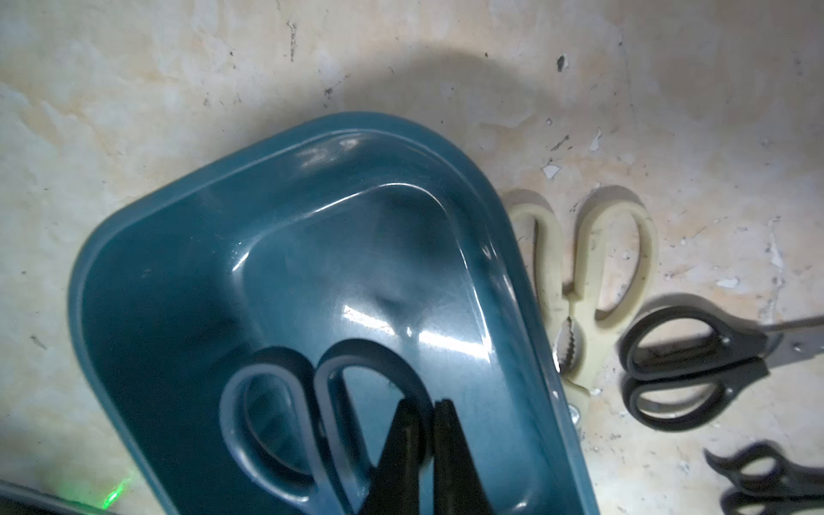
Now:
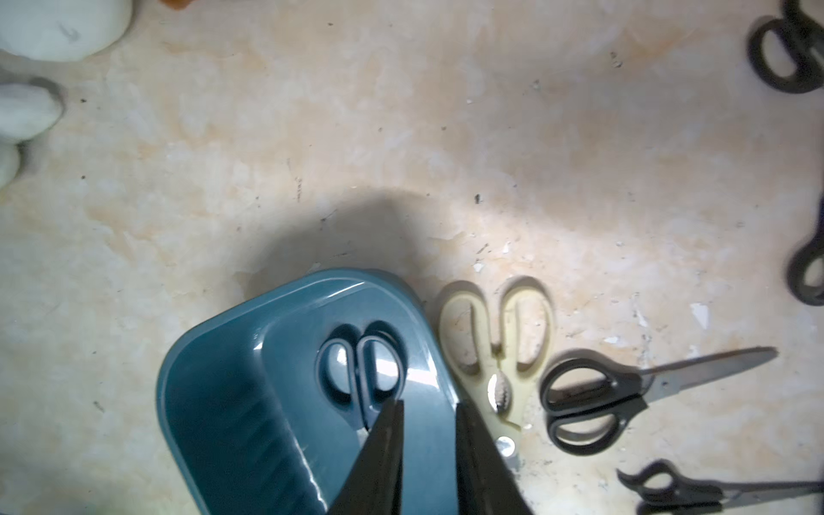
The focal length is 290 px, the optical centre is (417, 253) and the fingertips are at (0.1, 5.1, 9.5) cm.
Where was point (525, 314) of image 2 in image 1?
[611, 242]
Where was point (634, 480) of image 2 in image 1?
[727, 463]
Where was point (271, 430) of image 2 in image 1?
[257, 382]
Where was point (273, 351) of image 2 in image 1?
[259, 278]
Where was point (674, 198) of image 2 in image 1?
out of view
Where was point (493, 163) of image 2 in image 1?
[592, 6]
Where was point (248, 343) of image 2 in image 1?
[224, 262]
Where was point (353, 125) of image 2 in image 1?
out of view
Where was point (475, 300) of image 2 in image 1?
[544, 218]
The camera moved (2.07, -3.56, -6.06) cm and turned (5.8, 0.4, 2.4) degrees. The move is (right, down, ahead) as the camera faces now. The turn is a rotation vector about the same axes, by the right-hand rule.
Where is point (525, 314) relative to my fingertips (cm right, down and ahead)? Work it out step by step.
Match in image 1: (611, 242)
Lens distortion: small
With the camera's turn undone = (611, 242) rotated by (-5.8, -0.4, -2.4) degrees = (608, 263)
Parallax in x = 608 - 525 = 83 px
Pixels from centre = 608 - 417 = 191 px
Depth = (focal length * move right - pixels from centre * move ahead) / parallax = (290 * 2.07 - 191 * (-6.06)) / 83 = (600.3 - (-1157.46)) / 83 = 1757.76 / 83 = 21.2 cm
Right of the camera: about 7.9 cm
Down from the camera: about 4.2 cm
Offset = (right, down, depth) - fingertips = (7.9, 4.2, 21.2) - (0.1, 5.1, 9.5) = (7.8, -0.9, 11.7) cm
Would the fingertips close on that exact spot? no
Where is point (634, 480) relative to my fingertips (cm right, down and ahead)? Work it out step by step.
Match in image 1: (727, 463)
Lens distortion: small
With the camera's turn undone = (727, 463) rotated by (-5.8, -0.4, -2.4) degrees = (757, 495)
Parallax in x = 757 - 634 = 123 px
Pixels from centre = 757 - 417 = 340 px
Depth = (focal length * move right - pixels from centre * move ahead) / parallax = (290 * 2.07 - 340 * (-6.06)) / 123 = (600.3 - (-2060.4)) / 123 = 2660.7 / 123 = 21.6 cm
Right of the camera: about 16.2 cm
Down from the camera: about 15.9 cm
Offset = (right, down, depth) - fingertips = (16.2, 15.9, 21.6) - (0.1, 5.1, 9.5) = (16.1, 10.8, 12.1) cm
Would the fingertips close on that exact spot? no
